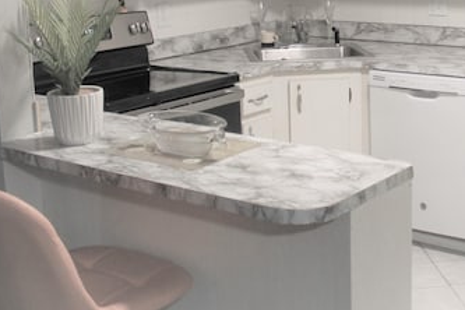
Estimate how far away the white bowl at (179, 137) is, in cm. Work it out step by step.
Edges: (143, 124), (225, 132)
True size ≈ 22.7 cm
Apparent size = √((225 - 143)² + (132 - 124)²) = 82 px
Focal length ≈ 860 px
Distance = focal length · true size / apparent size = 860 · 22.7 / 82 = 238.1 cm
